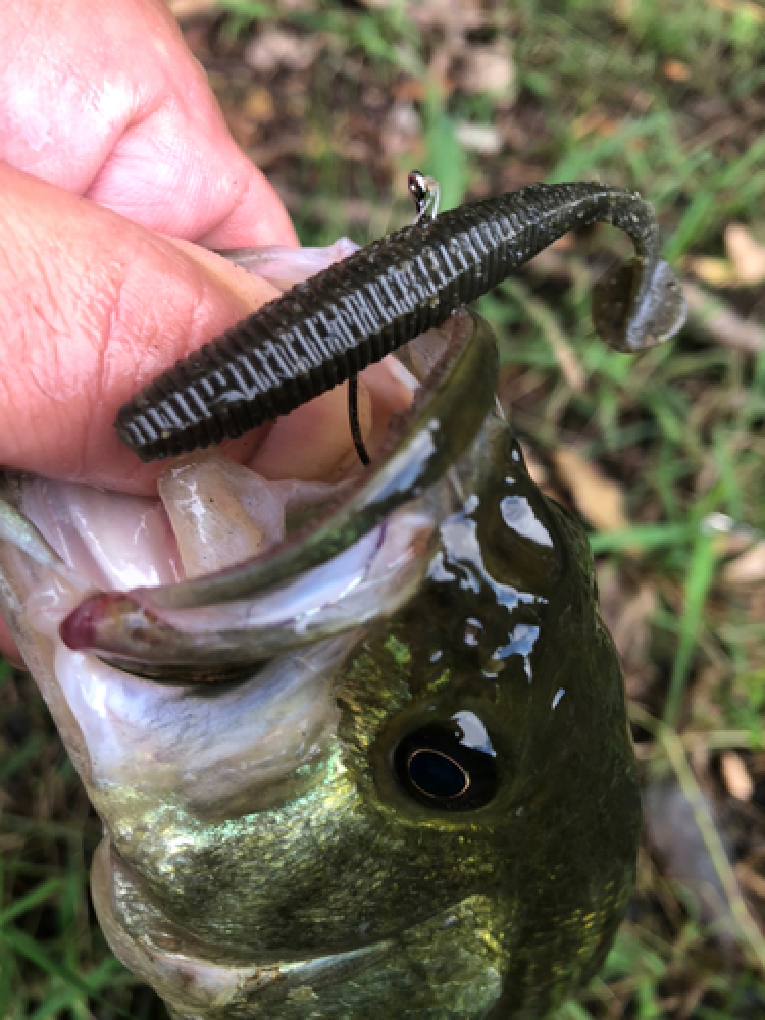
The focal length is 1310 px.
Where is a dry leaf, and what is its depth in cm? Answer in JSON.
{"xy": [592, 490], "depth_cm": 46.8}
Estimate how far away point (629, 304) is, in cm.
25.5
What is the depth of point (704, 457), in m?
0.48
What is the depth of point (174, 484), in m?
0.21
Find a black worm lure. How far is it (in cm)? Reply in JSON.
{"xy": [398, 311], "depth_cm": 19.7}
